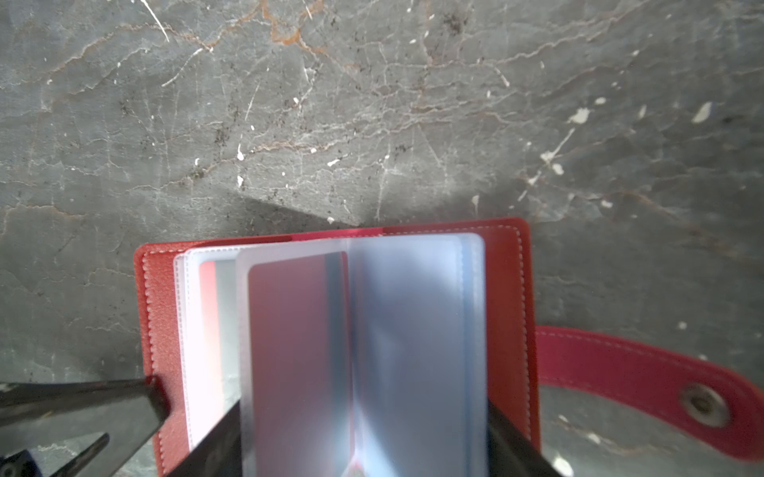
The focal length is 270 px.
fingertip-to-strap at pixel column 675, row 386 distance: 11.3 cm
